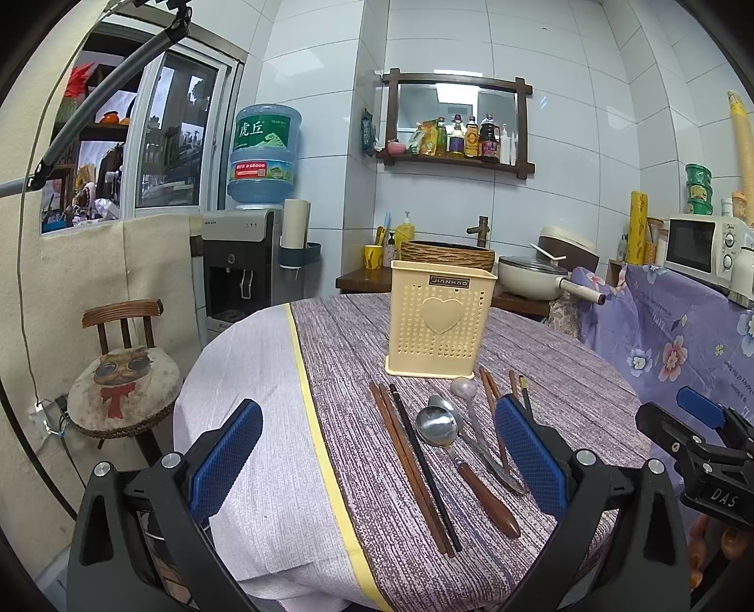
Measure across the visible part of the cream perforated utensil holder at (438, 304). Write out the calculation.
Physical size: about 12.9 cm
Edge pixels: (390, 317), (485, 323)
Size in the image = sqrt((485 - 390)^2 + (323 - 317)^2) = 95 px
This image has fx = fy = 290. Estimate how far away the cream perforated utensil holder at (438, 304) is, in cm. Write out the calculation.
Depth = focal length * physical size / size in the image = 290 * 12.9 / 95 = 39.4 cm
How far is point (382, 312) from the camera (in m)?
0.682
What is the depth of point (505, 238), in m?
1.272
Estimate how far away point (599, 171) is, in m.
1.016
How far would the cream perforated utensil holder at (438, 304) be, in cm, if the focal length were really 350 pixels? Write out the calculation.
Depth = focal length * physical size / size in the image = 350 * 12.9 / 95 = 47.5 cm
